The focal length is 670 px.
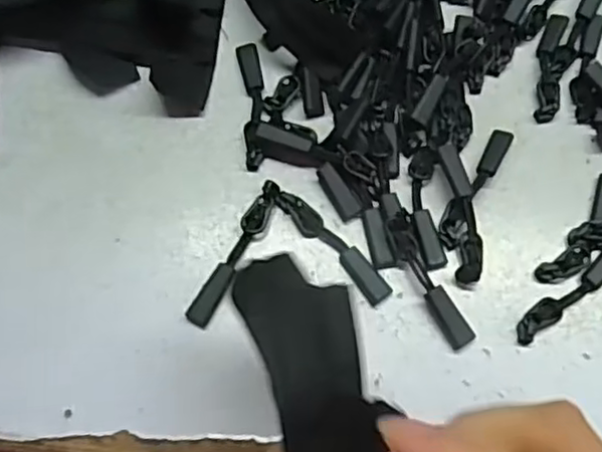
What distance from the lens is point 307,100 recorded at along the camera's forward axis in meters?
0.288

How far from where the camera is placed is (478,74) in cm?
28.6

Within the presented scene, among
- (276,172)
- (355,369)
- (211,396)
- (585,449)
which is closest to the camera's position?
(585,449)

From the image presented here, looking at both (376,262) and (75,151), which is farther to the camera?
(75,151)

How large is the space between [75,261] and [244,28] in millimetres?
124

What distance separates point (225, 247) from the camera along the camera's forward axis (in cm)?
27.2

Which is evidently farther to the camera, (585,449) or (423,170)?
(423,170)

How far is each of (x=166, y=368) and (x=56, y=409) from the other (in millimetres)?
40

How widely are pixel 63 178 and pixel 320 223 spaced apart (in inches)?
4.26

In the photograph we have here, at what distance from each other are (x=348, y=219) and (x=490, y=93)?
0.086 m

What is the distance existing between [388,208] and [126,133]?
0.384 feet

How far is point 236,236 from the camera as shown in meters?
0.274

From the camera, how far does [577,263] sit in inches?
10.09

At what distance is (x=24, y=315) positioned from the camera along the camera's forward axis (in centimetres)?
27.0

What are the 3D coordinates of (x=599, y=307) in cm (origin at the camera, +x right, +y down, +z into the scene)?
(11.6, 3.2, 25.4)

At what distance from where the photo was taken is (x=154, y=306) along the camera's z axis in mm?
268

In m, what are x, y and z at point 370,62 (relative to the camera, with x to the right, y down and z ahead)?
(0.031, -0.072, 0.290)

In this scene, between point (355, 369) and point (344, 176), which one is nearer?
point (355, 369)

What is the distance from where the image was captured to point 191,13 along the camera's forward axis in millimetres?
302

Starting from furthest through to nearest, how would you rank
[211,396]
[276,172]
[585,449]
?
[276,172], [211,396], [585,449]

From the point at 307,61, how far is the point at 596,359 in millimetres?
169

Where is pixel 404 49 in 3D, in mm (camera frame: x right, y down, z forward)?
(45, -76, 283)

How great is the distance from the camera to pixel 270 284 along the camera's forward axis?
210 millimetres
